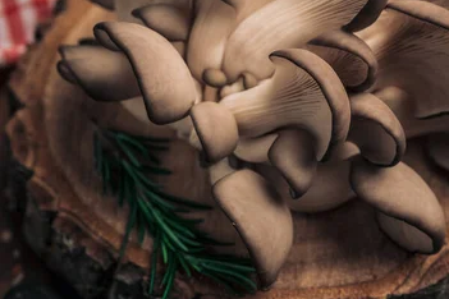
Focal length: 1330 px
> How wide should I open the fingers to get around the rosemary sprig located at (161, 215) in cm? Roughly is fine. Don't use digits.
Three centimetres.
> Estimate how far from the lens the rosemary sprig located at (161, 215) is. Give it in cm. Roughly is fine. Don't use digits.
Fifty centimetres.
